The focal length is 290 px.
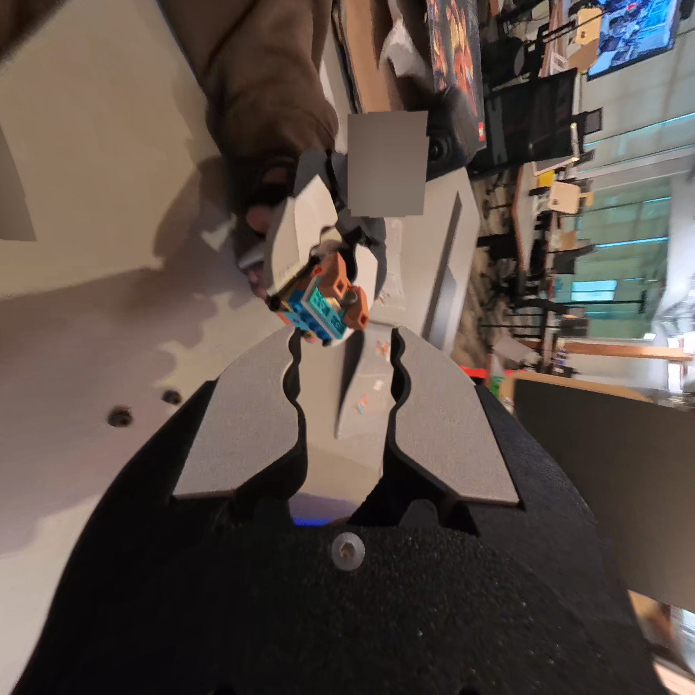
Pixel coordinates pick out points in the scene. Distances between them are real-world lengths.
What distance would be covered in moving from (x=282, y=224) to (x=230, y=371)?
0.285 ft

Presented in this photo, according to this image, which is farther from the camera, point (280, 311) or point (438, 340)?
point (438, 340)

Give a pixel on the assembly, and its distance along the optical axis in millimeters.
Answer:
(323, 304), 142 millimeters

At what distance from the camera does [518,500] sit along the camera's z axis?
0.06 meters

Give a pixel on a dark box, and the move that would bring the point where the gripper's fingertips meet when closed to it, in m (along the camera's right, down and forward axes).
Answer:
[455, 56], offset (0.168, -0.443, 0.308)

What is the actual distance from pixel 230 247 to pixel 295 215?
145 mm

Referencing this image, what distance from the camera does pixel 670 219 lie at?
4.92 meters

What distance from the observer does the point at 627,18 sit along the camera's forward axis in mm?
3917

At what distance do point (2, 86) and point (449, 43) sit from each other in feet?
1.76

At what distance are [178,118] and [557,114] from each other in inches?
89.95

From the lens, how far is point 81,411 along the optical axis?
0.19 meters

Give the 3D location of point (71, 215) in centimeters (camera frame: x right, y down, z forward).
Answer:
(-17.5, -8.4, 18.5)

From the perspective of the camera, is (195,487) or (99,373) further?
(99,373)

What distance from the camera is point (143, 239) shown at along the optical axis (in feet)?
0.71

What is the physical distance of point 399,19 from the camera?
1.231 ft

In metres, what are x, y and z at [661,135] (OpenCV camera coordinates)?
(5.094, -3.428, 4.724)

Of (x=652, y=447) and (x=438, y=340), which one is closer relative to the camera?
(x=652, y=447)

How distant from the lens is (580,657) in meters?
0.04

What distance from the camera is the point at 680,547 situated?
1.422 feet
